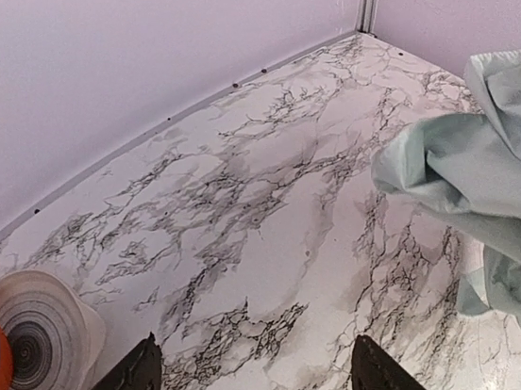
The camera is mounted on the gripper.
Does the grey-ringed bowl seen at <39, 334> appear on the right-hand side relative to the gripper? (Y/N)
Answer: N
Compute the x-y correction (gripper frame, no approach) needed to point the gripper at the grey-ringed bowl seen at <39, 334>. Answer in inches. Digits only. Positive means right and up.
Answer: (-8.8, -6.2)
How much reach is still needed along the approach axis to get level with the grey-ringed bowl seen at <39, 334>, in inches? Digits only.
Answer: 4.3
